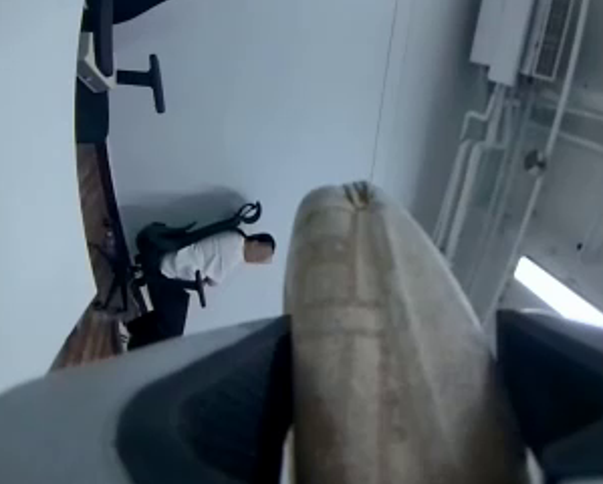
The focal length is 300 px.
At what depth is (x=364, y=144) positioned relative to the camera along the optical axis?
89.64 inches

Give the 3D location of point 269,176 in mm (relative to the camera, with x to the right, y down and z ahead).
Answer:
(-247, -473, 2250)

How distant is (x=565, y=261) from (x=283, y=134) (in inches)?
103.06

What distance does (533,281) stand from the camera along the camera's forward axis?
174.6 centimetres

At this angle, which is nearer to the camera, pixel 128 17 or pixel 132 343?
pixel 128 17

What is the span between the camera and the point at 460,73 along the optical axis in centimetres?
207.8

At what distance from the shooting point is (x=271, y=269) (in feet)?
8.82

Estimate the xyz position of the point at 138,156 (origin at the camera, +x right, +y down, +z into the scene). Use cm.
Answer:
(-110.3, -51.3, 195.6)

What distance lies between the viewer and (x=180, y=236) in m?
2.00

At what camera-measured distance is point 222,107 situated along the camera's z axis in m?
1.91

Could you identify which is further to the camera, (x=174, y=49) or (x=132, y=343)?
(x=132, y=343)

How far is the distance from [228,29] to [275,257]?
1744 millimetres

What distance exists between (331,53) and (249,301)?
2150 mm

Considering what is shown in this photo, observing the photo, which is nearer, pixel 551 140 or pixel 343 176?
pixel 551 140

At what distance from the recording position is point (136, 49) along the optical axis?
1.59 meters

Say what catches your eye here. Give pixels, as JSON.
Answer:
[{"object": "case", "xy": [396, 446]}]

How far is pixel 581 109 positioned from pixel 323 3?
6.606ft

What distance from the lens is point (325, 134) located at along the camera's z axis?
7.100ft
